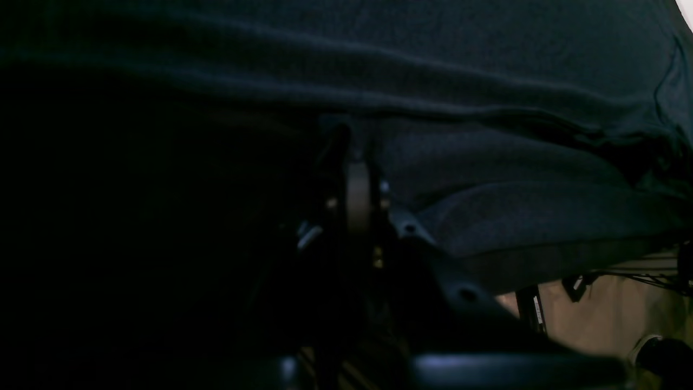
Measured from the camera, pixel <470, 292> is 0.063 m away.
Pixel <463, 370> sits 0.043 m from the camera.
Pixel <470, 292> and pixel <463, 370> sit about 0.022 m from each other.
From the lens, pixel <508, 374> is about 0.043 m away.
